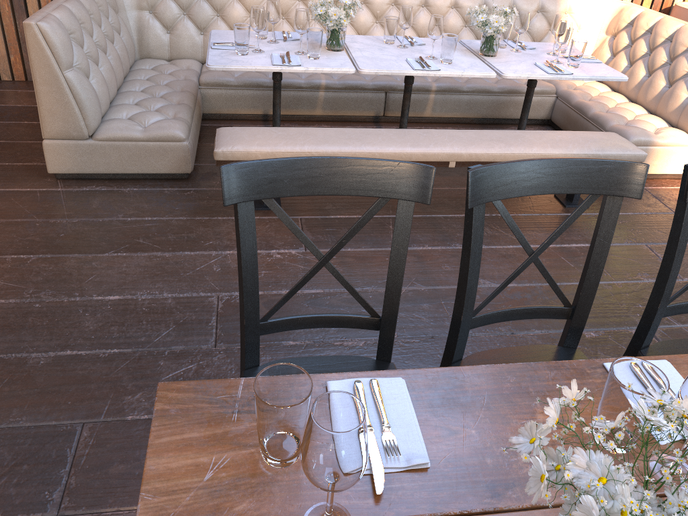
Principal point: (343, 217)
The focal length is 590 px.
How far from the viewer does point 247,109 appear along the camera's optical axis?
4.19m

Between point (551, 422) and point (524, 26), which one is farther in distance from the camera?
point (524, 26)

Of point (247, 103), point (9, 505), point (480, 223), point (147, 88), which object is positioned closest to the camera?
point (480, 223)

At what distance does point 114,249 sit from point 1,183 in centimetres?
98

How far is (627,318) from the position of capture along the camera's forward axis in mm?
2575

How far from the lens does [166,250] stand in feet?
9.10

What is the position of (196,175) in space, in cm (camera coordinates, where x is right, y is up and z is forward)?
(-86, 25, 346)

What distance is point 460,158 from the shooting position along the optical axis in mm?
3082

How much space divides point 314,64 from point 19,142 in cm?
193

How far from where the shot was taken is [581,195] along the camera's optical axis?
3.60m

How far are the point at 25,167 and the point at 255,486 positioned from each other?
305 cm

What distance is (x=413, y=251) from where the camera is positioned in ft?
9.57

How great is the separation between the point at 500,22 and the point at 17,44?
11.6 ft

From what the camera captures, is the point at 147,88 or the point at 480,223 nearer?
the point at 480,223

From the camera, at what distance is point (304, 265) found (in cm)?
275

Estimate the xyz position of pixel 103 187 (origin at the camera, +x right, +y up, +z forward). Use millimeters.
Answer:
(-1317, 165, 3251)

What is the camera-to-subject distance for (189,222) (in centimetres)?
300

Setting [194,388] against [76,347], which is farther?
[76,347]

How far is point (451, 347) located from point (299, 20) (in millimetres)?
2274

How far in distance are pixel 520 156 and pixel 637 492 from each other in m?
2.51

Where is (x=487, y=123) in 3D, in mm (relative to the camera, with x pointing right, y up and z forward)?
(1099, 725, 4555)

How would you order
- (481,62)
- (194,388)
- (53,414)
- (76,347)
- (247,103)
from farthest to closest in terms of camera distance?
1. (247,103)
2. (481,62)
3. (76,347)
4. (53,414)
5. (194,388)

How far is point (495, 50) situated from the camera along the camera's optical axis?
11.9ft
